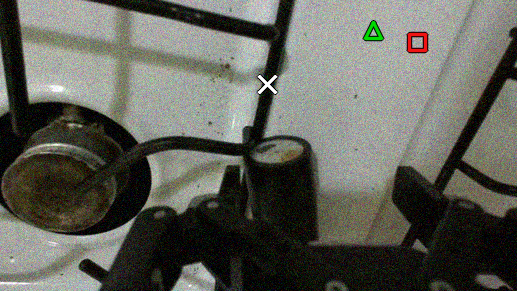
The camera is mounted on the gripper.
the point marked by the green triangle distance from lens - 16.4 centimetres
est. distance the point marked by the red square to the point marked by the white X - 8.9 centimetres
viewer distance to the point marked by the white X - 16.7 centimetres
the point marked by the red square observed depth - 16.9 centimetres
